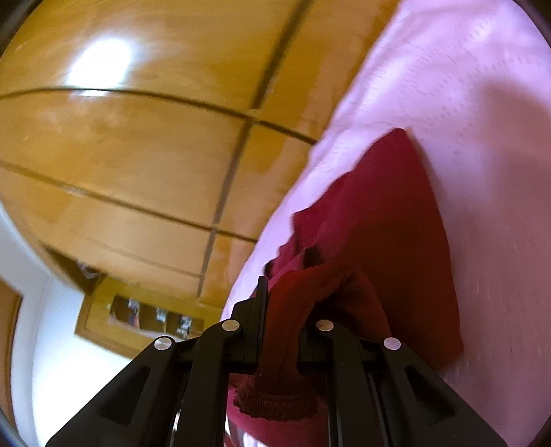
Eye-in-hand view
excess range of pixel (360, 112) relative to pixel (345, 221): 7.1 cm
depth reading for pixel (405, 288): 9.8 cm
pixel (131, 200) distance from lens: 54.6 cm
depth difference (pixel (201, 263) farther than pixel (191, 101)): 45.0 cm
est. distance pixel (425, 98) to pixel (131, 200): 69.0 cm
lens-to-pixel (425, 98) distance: 13.0 cm
